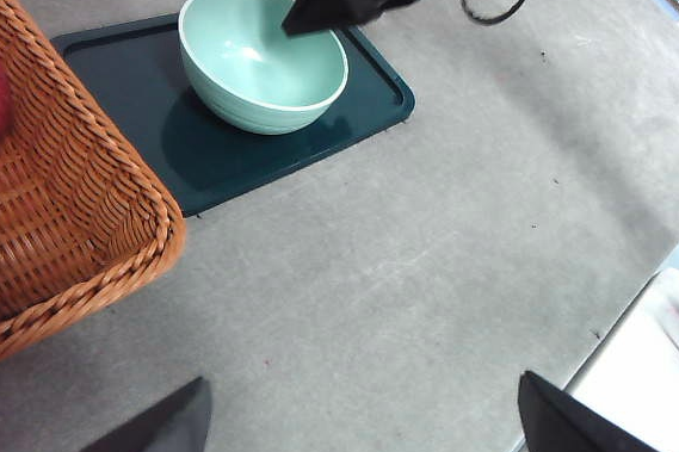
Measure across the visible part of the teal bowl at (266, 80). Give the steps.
Actual span ≈ 11.7 cm
Edge pixels: (187, 0), (321, 113)
Span in pixels = √((321 - 187)² + (113 - 0)²) = 175 px
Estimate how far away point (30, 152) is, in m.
0.323
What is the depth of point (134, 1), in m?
0.435
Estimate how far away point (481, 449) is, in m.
0.362
